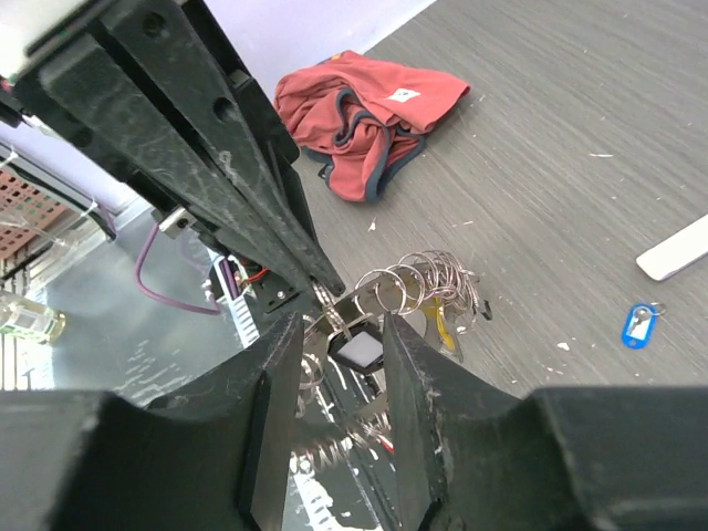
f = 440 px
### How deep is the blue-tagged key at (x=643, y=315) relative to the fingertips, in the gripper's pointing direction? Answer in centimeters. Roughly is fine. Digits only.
16

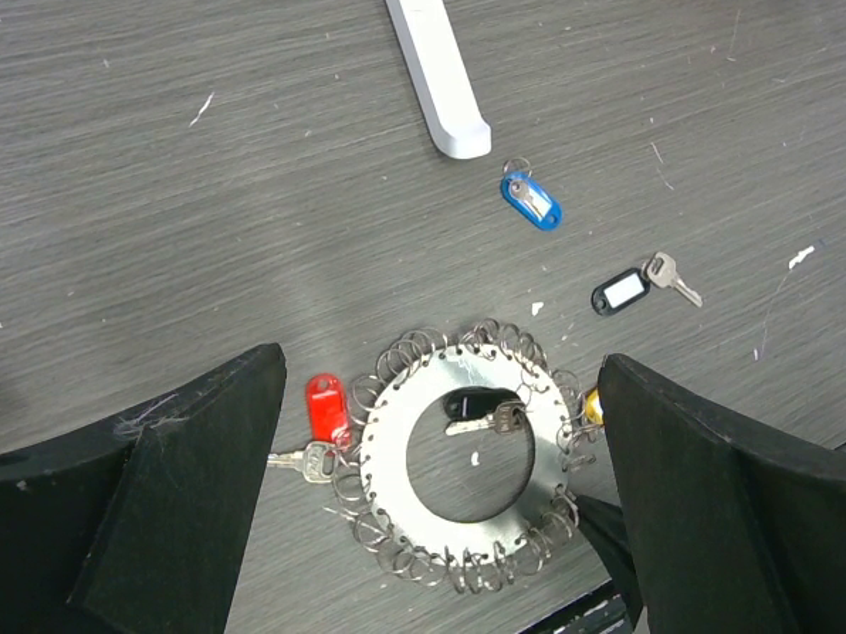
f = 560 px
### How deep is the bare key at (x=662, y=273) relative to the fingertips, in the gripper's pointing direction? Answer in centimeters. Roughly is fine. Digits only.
19

